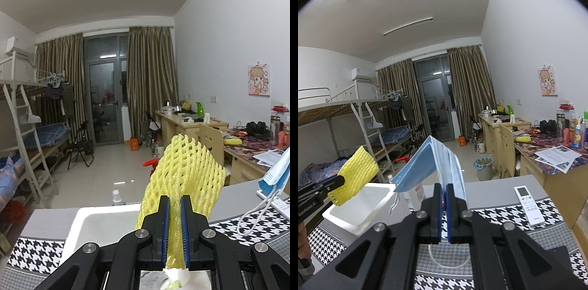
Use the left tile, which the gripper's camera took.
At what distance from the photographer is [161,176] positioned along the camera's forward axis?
0.138m

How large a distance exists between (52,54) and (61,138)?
6.780ft

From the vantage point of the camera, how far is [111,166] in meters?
2.815

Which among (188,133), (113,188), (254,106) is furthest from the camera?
(113,188)

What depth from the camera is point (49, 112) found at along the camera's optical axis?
11.527ft

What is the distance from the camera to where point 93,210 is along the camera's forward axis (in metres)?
0.264

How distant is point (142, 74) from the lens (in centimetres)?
357.2

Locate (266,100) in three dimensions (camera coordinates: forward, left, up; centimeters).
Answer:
(118.7, -105.2, 42.1)

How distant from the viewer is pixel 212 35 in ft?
6.207

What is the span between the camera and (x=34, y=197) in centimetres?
177.0

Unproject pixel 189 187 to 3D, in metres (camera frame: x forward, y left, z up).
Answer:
(0.130, -0.036, -0.034)

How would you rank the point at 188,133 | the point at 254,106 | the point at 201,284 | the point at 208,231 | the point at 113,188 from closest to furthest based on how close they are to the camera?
the point at 208,231 < the point at 201,284 < the point at 254,106 < the point at 188,133 < the point at 113,188

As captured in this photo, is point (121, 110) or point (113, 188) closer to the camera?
point (113, 188)

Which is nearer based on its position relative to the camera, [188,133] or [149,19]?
[188,133]

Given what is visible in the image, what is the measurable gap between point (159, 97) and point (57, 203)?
2.977 meters

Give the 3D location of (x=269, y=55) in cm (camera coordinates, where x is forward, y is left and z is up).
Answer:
(102.1, -102.0, 80.8)

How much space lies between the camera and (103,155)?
3396 mm

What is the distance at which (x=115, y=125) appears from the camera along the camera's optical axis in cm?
401.3

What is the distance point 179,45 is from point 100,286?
3970 millimetres

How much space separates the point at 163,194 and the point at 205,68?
2.600 meters

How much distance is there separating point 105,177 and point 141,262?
2483mm

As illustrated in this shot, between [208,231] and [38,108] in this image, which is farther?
[38,108]

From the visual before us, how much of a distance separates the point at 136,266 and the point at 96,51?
4274 millimetres
